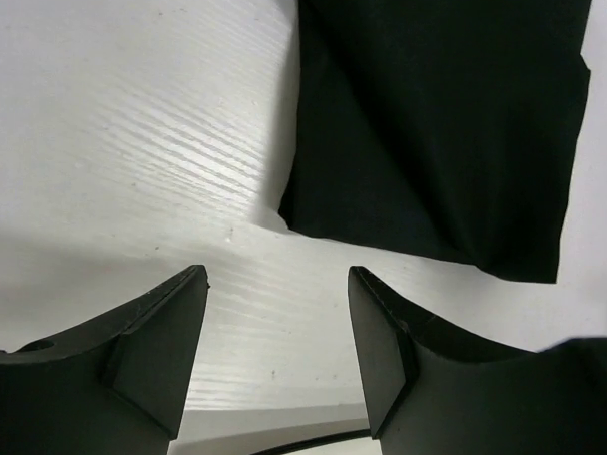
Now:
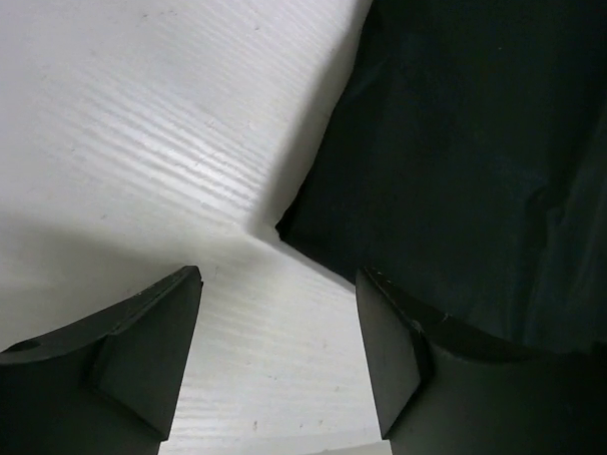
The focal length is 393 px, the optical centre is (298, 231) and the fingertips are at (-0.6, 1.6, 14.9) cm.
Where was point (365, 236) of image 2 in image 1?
[365, 214]
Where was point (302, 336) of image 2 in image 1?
[312, 298]
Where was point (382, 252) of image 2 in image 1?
[382, 227]
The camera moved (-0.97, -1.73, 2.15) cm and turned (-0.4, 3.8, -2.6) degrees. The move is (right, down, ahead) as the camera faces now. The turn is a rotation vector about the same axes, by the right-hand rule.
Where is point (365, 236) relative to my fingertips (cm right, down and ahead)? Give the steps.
Same point in image 1: (365, 214)
Lens distortion: small
With the camera's turn undone = (365, 214) rotated by (0.4, -3.8, 2.6) degrees = (339, 214)
Disparity in x = 339 - 365 = -26 px
Pixels from centre = 339 - 298 = 41 px
Depth = (focal length * move right - pixels from centre * move ahead) / disparity = (393 * (-0.97) - 41 * 2.15) / (-26) = (-381.21 - 88.15) / (-26) = -469.36 / (-26) = 18.1 cm
Right of the camera = (x - centre x) * depth / focal length = (365 - 298) * 18.1 / 393 = 3.1 cm
Down from the camera = (y - centre y) * depth / focal length = (236 - 231) * 18.1 / 393 = 0.2 cm
Offset = (right, down, depth) - fingertips = (3.1, 0.2, 18.1) - (-0.6, 1.6, 14.9) = (3.7, -1.4, 3.2) cm
Would the fingertips close on that exact spot? no
